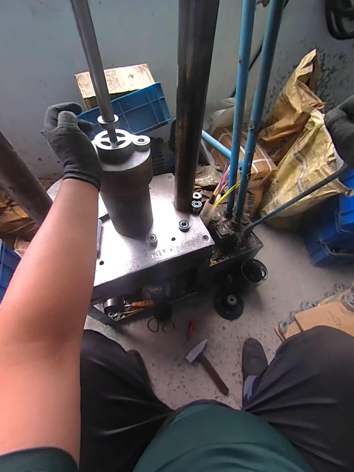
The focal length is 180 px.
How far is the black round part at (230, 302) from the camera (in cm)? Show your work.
Endpoints: (228, 288), (228, 320)
Real size ≈ 15.5 cm
Size in pixels = 320 - 288 = 32 px
Distance = focal length × real size / size in pixels = 180 × 15.5 / 32 = 87.2 cm
